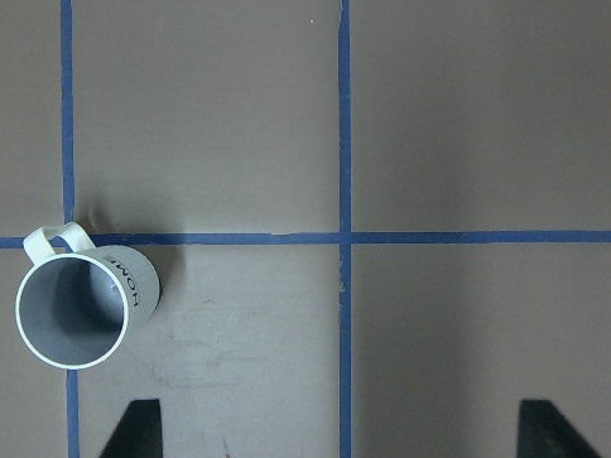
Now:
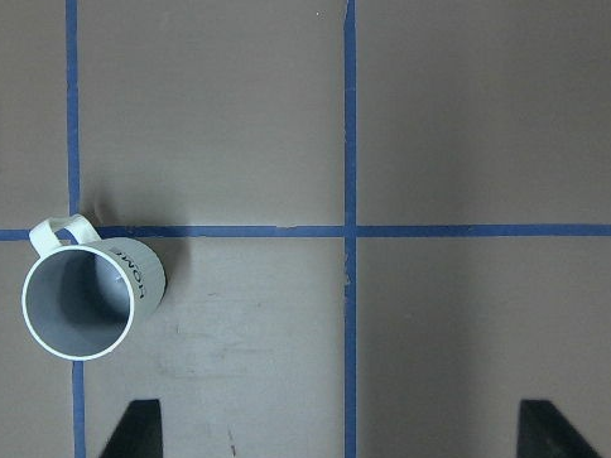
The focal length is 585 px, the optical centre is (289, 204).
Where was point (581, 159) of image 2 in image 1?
[574, 166]
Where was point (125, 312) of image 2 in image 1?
[119, 320]
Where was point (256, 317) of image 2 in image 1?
[251, 324]
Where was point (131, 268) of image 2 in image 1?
[126, 276]
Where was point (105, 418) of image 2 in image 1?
[99, 427]
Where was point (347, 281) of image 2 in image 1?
[342, 289]
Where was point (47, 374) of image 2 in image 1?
[41, 382]
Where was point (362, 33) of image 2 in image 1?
[356, 41]
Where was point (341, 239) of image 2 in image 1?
[336, 246]
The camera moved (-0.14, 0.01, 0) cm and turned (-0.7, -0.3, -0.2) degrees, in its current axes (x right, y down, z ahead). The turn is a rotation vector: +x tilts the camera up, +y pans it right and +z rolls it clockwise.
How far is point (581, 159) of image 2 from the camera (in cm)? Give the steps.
Same point in image 1: (574, 166)
Lens distortion: small
Corrected for the turn = (574, 166) rotated by (0.7, 0.3, 0.2) degrees = (578, 160)
Disparity in x = 578 − 581 = -3 px, too small to triangulate
Depth by eye ≈ 49.1 cm
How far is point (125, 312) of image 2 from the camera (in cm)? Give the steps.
Same point in image 1: (119, 320)
Lens distortion: small
Corrected for the turn = (119, 320) rotated by (0.7, 0.3, 0.2) degrees = (122, 312)
Disparity in x = 122 − 125 = -3 px, too small to triangulate
Depth by eye ≈ 51.7 cm
